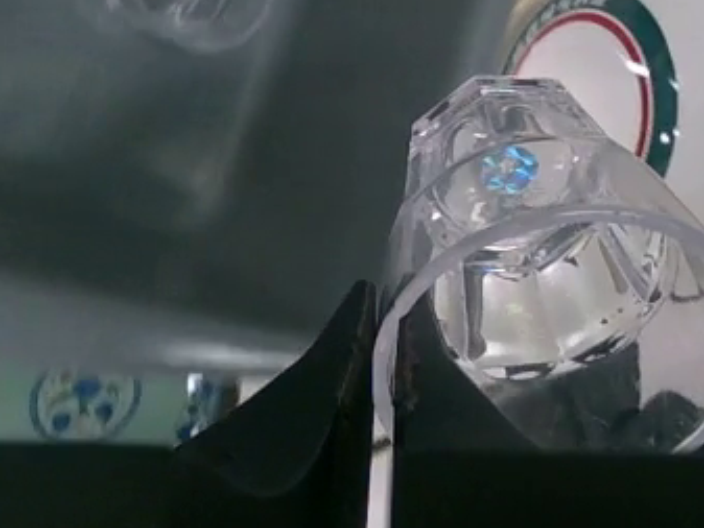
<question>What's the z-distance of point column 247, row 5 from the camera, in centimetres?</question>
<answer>Approx. 42 centimetres.</answer>
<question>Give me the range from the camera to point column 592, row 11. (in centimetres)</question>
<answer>Approx. 54 centimetres.</answer>
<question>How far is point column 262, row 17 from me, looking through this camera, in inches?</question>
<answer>Approx. 17 inches.</answer>
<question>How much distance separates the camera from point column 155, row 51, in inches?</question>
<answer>Approx. 16 inches.</answer>
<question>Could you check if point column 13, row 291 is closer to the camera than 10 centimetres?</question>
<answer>No.</answer>
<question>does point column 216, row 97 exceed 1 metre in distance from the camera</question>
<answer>No.</answer>
